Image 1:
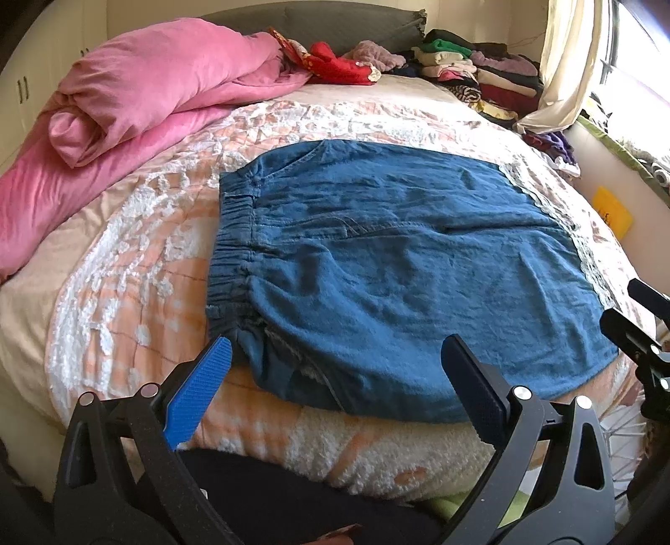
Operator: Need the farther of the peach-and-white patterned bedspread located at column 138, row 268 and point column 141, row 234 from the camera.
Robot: point column 141, row 234
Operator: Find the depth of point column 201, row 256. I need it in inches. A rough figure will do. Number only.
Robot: 9
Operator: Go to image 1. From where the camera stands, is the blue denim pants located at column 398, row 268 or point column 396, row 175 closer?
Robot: blue denim pants located at column 398, row 268
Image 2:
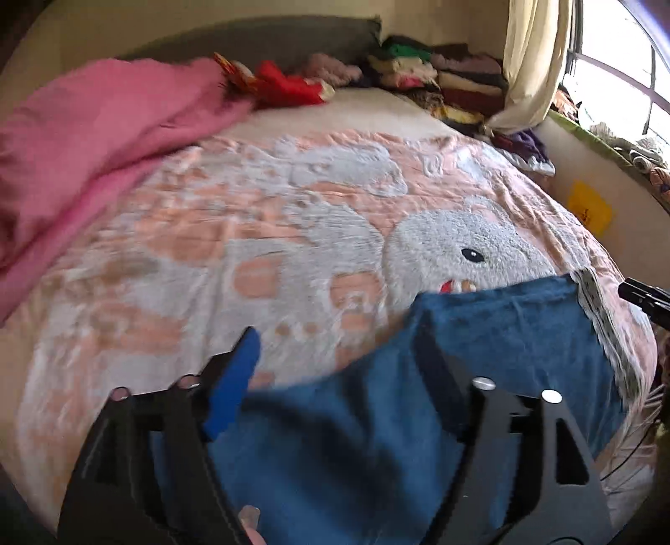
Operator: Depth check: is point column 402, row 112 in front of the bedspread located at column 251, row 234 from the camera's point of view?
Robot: No
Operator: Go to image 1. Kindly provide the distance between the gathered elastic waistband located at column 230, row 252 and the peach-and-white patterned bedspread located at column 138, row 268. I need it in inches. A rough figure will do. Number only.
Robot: 5
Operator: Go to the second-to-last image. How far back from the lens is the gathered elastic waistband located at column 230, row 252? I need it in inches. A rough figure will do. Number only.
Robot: 8
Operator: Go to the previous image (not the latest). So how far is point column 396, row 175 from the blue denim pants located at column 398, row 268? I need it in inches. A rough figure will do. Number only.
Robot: 6
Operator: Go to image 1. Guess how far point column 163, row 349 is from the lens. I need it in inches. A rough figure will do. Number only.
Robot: 7
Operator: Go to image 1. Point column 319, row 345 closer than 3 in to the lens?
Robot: No
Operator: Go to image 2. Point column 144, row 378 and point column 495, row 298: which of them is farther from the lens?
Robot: point column 495, row 298
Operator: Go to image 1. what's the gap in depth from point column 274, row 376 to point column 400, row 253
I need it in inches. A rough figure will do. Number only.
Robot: 3
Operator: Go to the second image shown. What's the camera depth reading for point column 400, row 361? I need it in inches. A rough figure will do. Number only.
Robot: 7
